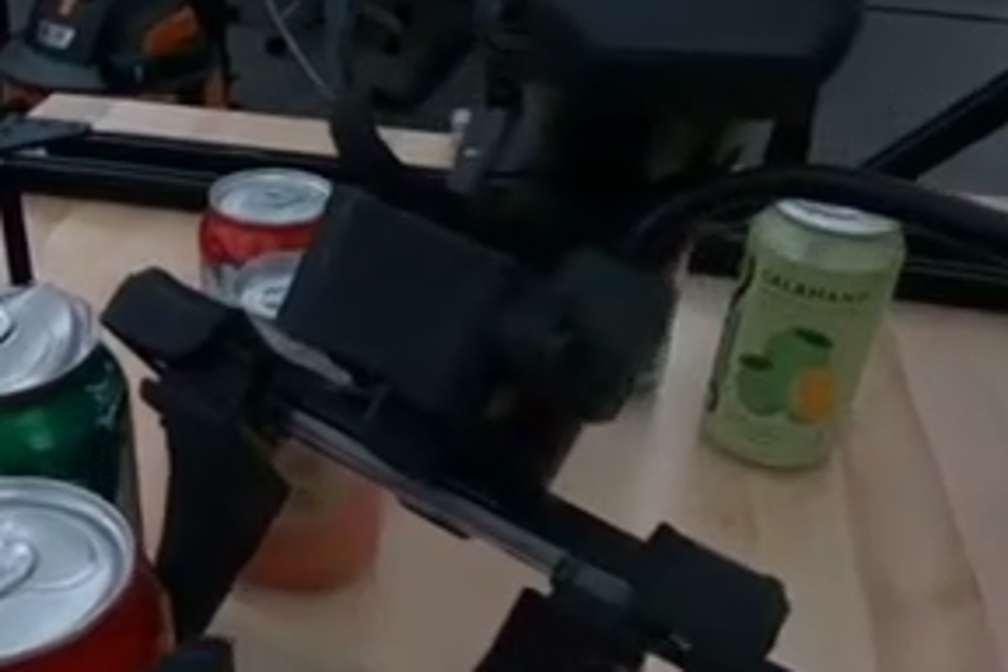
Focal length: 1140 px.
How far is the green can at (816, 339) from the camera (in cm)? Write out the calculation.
Real span ≈ 6.0 cm
Edge pixels: (730, 316), (865, 353)
Apparent span = √((865 − 730)² + (353 − 316)²) = 140 px
Distance from the camera = focal length × real span / apparent span = 1140 × 6.0 / 140 = 48.9 cm
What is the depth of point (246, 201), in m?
0.472
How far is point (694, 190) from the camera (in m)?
0.253
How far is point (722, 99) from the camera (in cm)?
21.6
